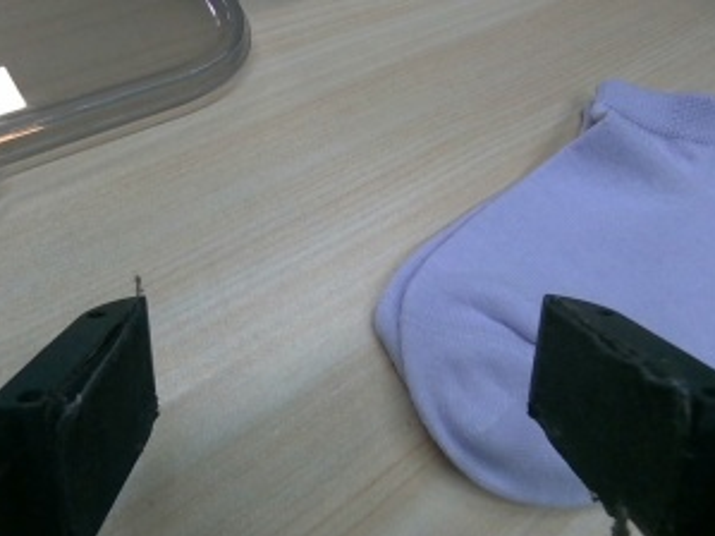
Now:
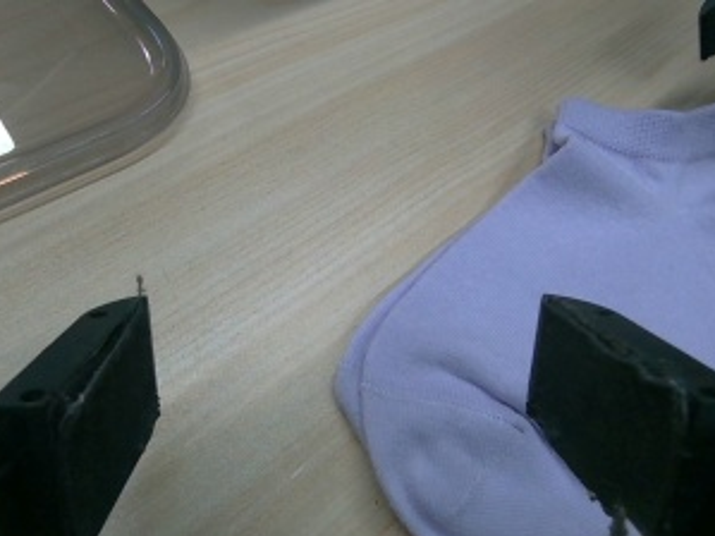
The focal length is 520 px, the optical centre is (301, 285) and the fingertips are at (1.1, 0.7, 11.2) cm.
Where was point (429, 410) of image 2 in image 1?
[462, 342]
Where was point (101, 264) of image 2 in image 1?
[164, 195]
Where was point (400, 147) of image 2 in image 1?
[444, 114]
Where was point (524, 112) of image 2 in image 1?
[564, 92]
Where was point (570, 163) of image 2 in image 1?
[606, 136]
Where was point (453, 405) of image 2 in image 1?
[484, 340]
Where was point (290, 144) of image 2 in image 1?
[341, 105]
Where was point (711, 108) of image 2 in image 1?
out of view
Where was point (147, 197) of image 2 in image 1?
[207, 141]
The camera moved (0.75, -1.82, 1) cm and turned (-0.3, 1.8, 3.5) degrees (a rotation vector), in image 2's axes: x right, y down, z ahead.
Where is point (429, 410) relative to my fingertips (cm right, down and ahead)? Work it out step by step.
Match in image 1: (462, 342)
Lens distortion: small
Corrected for the turn = (462, 342) rotated by (0.3, -1.8, -3.5) degrees = (447, 329)
Shift in y = 329 - 410 = -81 px
Pixels from centre = 329 - 285 = 44 px
Depth = (focal length · move down - pixels from centre · move ahead) / shift = (520 · (-1.82) - 44 · 1) / (-81) = (-946.4 - 44) / (-81) = -990.4 / (-81) = 12.2 cm
Right of the camera = (x - centre x) · depth / focal length = (429 - 301) · 12.2 / 520 = 3.0 cm
Down from the camera = (y - centre y) · depth / focal length = (410 - 285) · 12.2 / 520 = 2.9 cm
Offset = (right, down, depth) - fingertips = (3.0, 2.9, 12.2) - (1.1, 0.7, 11.2) = (1.9, 2.2, 1.0) cm
Between the fingers? no
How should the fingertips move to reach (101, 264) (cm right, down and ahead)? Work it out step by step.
Match in image 1: (164, 195)
Lens distortion: small
Corrected for the turn = (164, 195) rotated by (0.3, -1.8, -3.5) degrees = (141, 200)
Shift in y = 200 - 264 = -64 px
Pixels from centre = 200 - 285 = -85 px
Depth = (focal length · move down - pixels from centre · move ahead) / shift = (520 · (-1.82) - (-85) · 1) / (-64) = (-946.4 - (-85)) / (-64) = -861.4 / (-64) = 13.5 cm
Right of the camera = (x - centre x) · depth / focal length = (101 - 301) · 13.5 / 520 = -5.2 cm
Down from the camera = (y - centre y) · depth / focal length = (264 - 285) · 13.5 / 520 = -0.5 cm
Offset = (right, down, depth) - fingertips = (-5.2, -0.5, 13.5) - (1.1, 0.7, 11.2) = (-6.3, -1.2, 2.3) cm
Between the fingers? no
